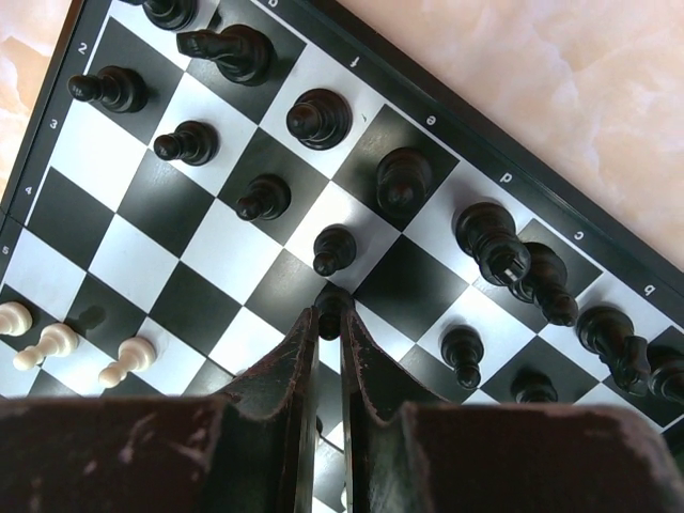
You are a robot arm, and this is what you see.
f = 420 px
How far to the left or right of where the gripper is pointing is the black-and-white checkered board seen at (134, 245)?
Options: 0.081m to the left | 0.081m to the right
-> 0.081m to the left
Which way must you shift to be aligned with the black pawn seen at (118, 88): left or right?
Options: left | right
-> left
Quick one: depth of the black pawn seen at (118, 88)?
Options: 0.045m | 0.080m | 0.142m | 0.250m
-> 0.142m
